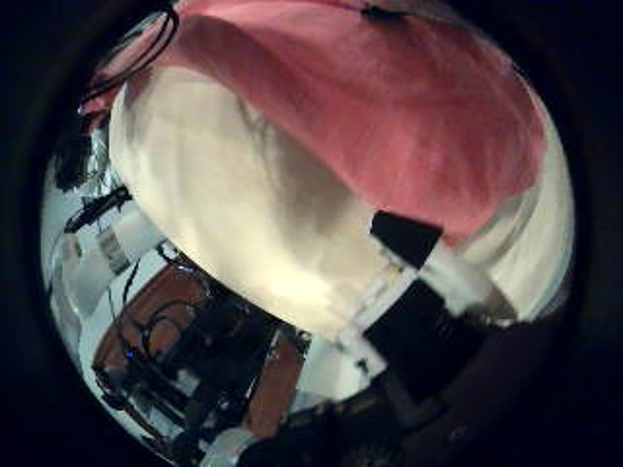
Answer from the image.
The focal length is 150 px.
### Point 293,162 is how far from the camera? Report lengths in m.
0.070 m

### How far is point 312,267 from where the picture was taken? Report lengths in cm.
10.2 cm

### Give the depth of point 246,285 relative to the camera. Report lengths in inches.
5.9 in

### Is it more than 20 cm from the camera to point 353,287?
No

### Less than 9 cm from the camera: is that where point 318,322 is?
No

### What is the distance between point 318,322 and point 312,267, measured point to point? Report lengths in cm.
8.6 cm

